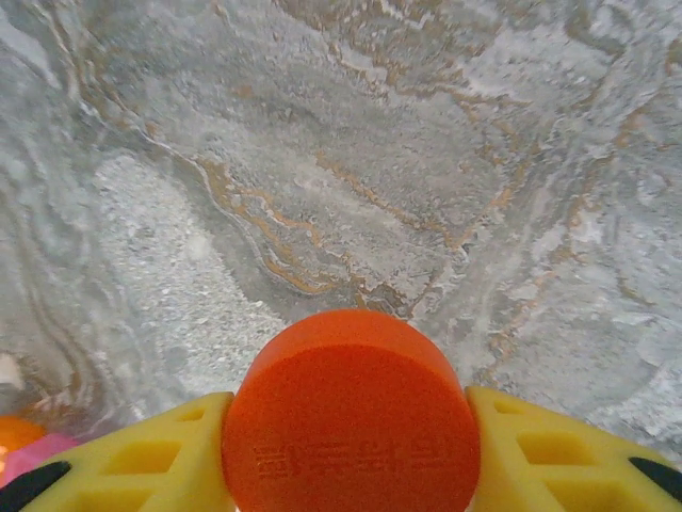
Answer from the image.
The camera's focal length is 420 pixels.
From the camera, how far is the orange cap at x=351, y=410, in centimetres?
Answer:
about 7.8 centimeters
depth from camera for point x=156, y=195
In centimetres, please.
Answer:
about 19.8 centimeters
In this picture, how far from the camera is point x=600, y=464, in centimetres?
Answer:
about 6.4 centimeters
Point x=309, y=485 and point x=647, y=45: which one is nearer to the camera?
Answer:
point x=309, y=485
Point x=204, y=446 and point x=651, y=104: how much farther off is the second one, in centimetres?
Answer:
about 8.9 centimeters
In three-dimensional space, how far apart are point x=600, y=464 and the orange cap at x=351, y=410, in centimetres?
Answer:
about 4.1 centimeters
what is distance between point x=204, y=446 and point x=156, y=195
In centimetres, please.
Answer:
about 15.4 centimeters
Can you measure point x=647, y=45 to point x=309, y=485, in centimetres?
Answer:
about 19.8 centimeters
